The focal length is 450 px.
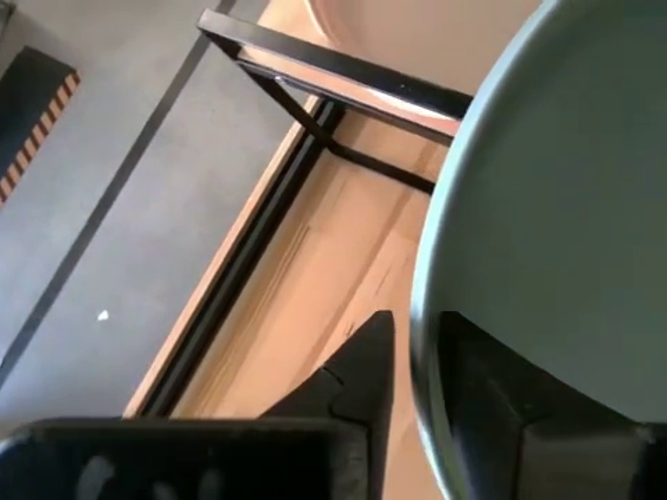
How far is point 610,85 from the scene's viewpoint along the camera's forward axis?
105 mm

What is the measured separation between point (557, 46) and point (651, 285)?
0.244 feet

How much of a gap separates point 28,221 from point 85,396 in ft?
2.63

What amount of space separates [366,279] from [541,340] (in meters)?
0.25

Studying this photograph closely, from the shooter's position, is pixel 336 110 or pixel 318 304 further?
pixel 336 110

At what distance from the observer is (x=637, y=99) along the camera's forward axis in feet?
0.35

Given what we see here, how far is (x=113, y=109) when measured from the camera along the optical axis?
1.91 m

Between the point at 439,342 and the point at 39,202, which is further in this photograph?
the point at 39,202

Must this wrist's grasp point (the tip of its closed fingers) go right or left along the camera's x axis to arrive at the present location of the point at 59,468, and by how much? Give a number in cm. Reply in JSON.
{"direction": "left", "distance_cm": 4.4}

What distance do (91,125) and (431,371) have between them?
216.2 centimetres

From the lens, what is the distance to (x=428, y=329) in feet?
0.33

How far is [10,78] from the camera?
224.2 centimetres

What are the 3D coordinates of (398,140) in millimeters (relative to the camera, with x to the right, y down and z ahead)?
(57, -94, 387)

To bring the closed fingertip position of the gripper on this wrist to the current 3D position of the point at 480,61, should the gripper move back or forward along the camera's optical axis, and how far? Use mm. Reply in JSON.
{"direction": "forward", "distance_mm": 101}

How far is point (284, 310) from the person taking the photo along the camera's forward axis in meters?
0.39

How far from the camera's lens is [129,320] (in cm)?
159.0

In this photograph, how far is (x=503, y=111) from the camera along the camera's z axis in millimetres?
97

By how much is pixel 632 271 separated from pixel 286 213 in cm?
32.1

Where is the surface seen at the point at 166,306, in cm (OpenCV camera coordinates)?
(-54.5, 18.6, 154.3)

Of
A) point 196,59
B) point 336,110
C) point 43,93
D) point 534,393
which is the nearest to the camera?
point 534,393

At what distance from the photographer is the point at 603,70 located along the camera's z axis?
4.07 inches

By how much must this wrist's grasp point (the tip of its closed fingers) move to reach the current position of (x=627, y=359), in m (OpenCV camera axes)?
(0.064, 0.012, 0.014)

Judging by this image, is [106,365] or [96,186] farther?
[96,186]

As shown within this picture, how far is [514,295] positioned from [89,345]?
5.861ft

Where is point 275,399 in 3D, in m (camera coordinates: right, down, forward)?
(-0.046, 0.122, 0.372)

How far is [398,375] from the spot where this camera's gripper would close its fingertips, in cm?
24.1

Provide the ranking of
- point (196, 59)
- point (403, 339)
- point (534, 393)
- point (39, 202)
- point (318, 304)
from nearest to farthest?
point (534, 393), point (403, 339), point (318, 304), point (196, 59), point (39, 202)
